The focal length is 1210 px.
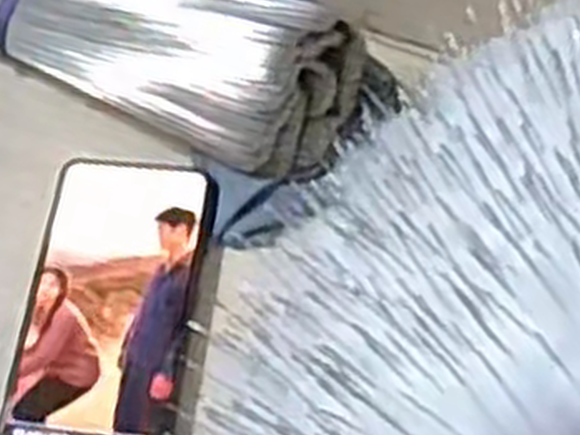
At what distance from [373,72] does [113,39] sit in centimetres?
13.9

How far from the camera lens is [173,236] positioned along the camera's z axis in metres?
0.58

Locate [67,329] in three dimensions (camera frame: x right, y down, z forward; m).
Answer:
(-0.102, 0.051, 0.551)

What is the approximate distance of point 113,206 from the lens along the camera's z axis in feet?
1.92

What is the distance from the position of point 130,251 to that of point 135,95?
0.10m

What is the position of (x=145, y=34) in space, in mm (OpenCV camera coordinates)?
(-77, -98, 635)

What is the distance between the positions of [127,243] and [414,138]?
0.15 metres

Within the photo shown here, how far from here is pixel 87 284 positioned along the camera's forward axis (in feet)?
1.85

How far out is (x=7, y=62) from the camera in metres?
0.65

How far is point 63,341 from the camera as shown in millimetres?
548

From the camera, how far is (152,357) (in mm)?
544

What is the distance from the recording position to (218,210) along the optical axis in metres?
0.59

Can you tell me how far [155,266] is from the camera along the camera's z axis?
56.8 centimetres

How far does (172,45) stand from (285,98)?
0.08m

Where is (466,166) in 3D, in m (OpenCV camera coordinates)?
(0.070, -0.021, 0.496)

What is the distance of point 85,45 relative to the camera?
638 millimetres

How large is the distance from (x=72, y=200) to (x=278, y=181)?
101 mm
